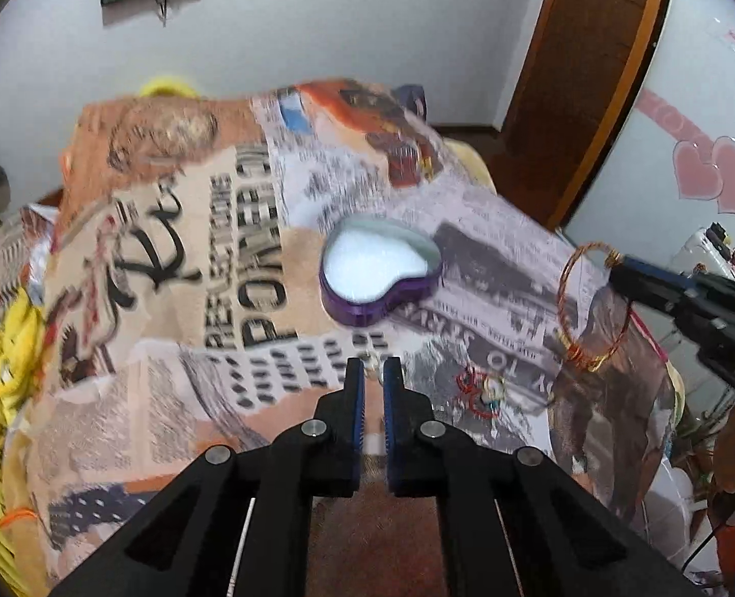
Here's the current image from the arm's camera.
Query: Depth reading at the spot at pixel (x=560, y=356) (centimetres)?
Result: That's 22.0 centimetres.
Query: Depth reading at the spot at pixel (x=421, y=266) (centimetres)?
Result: That's 25.1 centimetres.
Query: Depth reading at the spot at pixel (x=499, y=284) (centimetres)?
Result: That's 27.3 centimetres.
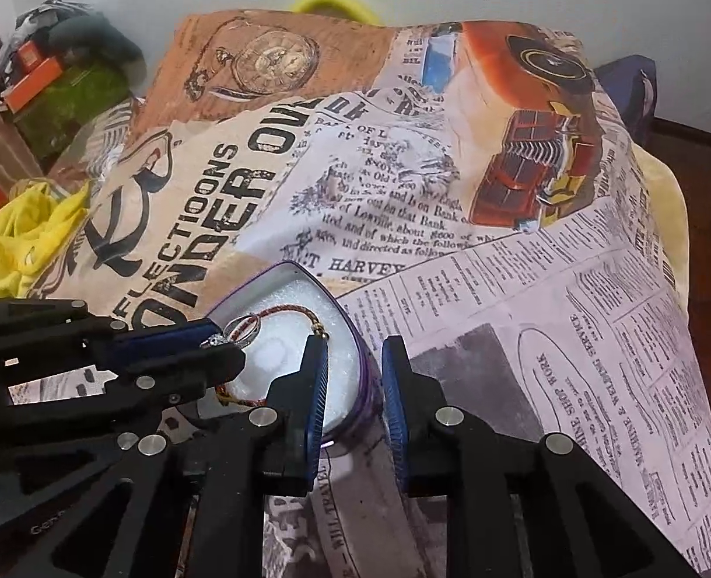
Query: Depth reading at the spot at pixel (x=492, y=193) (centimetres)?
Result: That's 25.3 centimetres.
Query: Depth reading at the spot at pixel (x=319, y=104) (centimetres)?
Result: That's 29.9 centimetres.
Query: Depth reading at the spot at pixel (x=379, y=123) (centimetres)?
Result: That's 28.9 centimetres.
